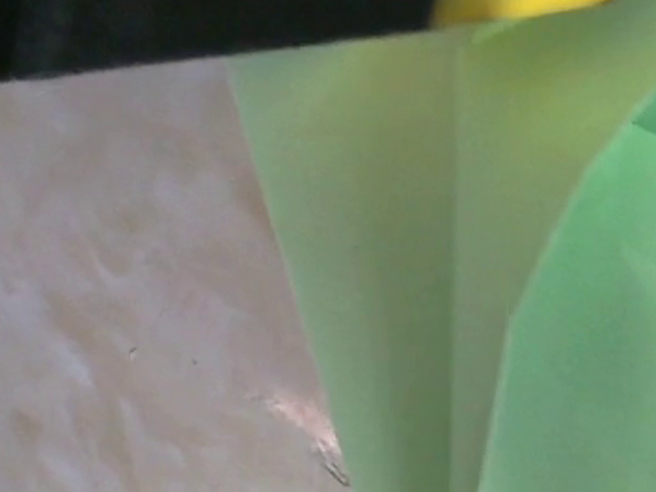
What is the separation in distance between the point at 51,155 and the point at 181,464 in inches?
2.97

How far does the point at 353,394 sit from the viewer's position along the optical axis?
122 mm

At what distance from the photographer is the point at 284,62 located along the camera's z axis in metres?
0.131

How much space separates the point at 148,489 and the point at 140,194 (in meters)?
0.061

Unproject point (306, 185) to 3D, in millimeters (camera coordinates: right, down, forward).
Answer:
(-4, -10, 128)

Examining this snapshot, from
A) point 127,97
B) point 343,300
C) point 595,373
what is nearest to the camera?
point 595,373

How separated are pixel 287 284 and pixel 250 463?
0.034 meters

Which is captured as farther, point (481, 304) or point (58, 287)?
point (58, 287)

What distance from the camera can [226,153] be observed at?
0.137 m

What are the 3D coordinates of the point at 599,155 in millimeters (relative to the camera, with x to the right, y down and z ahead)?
(36, -12, 105)

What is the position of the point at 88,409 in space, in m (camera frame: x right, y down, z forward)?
(-0.053, 0.036, 0.154)

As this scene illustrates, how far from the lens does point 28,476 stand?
0.538 ft

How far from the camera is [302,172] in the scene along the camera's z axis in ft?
0.422

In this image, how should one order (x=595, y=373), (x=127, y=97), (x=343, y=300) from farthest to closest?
1. (x=127, y=97)
2. (x=343, y=300)
3. (x=595, y=373)

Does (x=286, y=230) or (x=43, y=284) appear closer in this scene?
(x=286, y=230)

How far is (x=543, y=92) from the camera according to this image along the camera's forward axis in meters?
0.109

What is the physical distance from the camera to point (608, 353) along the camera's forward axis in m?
0.103

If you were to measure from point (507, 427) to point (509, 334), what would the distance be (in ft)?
0.045

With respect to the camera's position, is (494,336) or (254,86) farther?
(254,86)

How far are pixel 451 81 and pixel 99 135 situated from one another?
77 mm

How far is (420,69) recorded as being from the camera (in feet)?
0.388

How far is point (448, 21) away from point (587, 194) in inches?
1.85

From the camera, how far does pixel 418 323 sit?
0.383 ft
